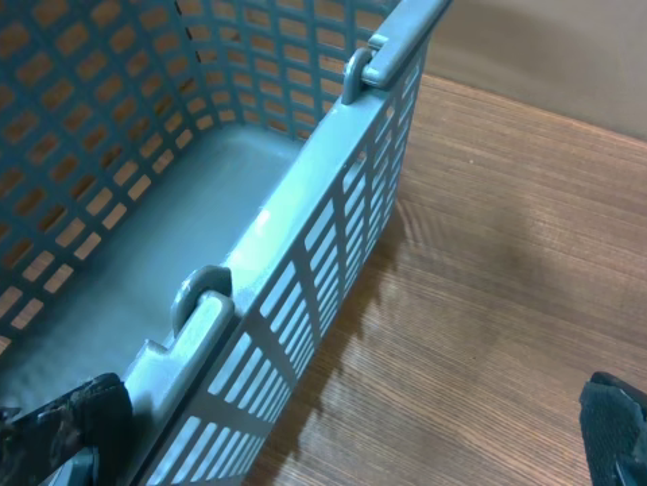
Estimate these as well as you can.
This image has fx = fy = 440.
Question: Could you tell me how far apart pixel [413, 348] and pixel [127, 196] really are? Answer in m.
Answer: 0.304

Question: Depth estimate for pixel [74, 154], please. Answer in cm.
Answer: 37.3

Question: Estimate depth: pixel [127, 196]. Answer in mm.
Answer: 433

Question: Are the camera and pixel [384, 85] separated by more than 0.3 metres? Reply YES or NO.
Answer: NO

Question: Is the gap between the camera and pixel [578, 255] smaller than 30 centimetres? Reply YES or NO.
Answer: NO

